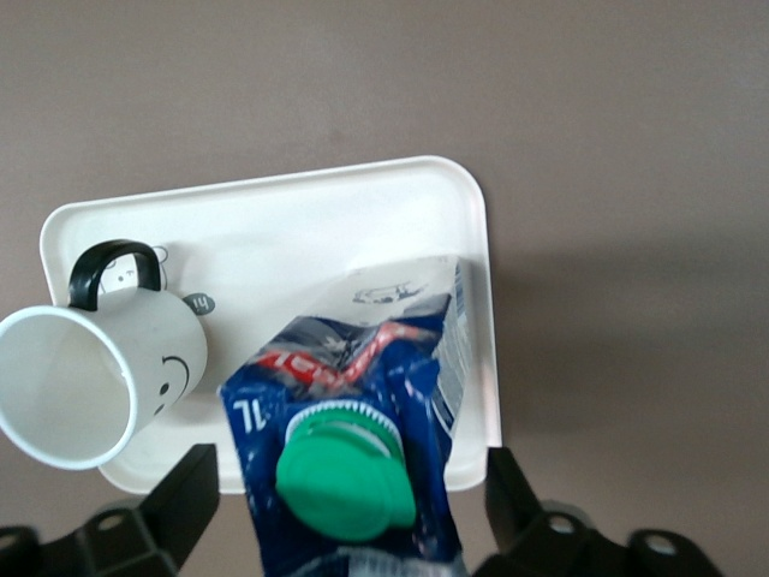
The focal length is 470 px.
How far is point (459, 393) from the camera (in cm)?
19.9
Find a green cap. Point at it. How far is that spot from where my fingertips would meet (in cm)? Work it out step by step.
Where the fingertips would meet: at (356, 459), depth ≈ 16.4 cm
Green cap: at (343, 480), depth ≈ 11.0 cm
Ahead = object depth - fingertip depth = 11.0 - 16.4 = -5.4 cm
Right of the fingertips ≈ 0.0 cm
Down from the fingertips ≈ -1.5 cm
Straight-line distance = sqrt(ahead^2 + right^2 + down^2) = sqrt((-5.4)^2 + 0.0^2 + (-1.5)^2) = 5.6 cm
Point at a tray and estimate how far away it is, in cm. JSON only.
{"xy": [246, 249], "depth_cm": 31.1}
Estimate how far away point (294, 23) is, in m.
0.281
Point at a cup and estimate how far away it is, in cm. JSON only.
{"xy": [102, 363], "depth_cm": 31.4}
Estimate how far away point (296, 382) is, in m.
0.125
